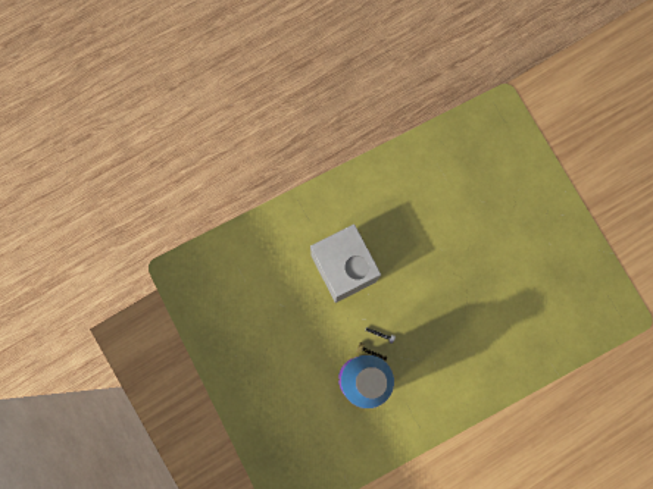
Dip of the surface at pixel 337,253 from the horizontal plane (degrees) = 1
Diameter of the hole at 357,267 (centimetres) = 2.9
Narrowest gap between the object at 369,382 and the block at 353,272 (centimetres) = 7.3
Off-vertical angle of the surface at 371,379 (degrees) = 90
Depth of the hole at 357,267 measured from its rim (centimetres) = 0.8
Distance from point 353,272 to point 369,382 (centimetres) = 16.9
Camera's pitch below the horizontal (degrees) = 78
